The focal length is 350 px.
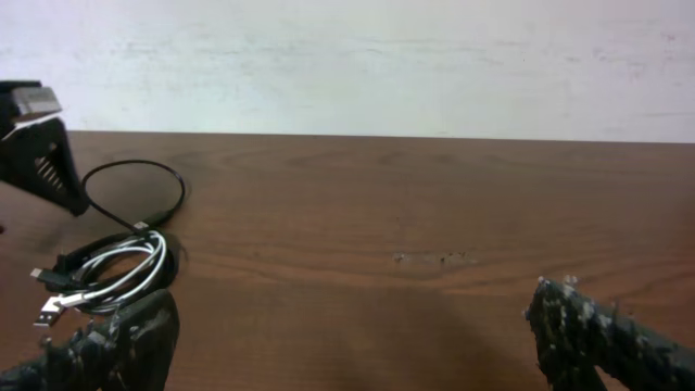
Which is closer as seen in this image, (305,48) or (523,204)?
(523,204)

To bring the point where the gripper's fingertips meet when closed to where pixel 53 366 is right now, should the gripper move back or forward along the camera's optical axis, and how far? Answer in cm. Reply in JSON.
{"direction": "back", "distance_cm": 3.6}

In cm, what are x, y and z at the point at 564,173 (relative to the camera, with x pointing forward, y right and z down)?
(48.4, 30.4, -2.9)

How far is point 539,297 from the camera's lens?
9.2cm

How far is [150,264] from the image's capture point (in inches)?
12.73

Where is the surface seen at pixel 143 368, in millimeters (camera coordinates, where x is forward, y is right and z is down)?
(83, -48, 42)

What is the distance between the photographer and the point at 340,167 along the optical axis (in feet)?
1.667

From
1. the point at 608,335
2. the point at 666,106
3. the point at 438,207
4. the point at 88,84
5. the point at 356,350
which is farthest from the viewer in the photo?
the point at 88,84

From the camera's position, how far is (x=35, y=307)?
0.305m

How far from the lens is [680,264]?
1.094 feet

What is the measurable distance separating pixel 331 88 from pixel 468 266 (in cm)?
36.0

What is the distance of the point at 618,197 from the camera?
17.01 inches

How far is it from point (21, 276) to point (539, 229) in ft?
1.734

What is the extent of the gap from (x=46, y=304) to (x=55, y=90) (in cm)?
49.6

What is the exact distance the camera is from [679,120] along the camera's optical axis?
538mm

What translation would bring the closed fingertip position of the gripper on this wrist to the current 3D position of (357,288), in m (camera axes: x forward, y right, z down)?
(0.223, 0.012, 0.050)

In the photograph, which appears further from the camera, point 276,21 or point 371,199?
point 276,21

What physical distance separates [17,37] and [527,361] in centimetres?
83.5

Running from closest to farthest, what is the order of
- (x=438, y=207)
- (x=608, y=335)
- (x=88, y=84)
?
1. (x=608, y=335)
2. (x=438, y=207)
3. (x=88, y=84)

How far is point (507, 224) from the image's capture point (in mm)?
390

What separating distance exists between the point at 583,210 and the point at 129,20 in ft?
2.278

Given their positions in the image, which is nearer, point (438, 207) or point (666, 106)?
point (438, 207)

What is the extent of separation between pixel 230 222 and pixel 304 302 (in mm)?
151

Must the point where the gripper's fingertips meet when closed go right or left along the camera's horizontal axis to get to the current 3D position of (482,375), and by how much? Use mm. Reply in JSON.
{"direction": "right", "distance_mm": 98}

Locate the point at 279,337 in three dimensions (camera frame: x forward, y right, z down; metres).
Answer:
(0.277, -0.051, 0.113)

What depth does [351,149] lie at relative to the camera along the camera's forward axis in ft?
1.838

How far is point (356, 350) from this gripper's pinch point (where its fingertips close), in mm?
191
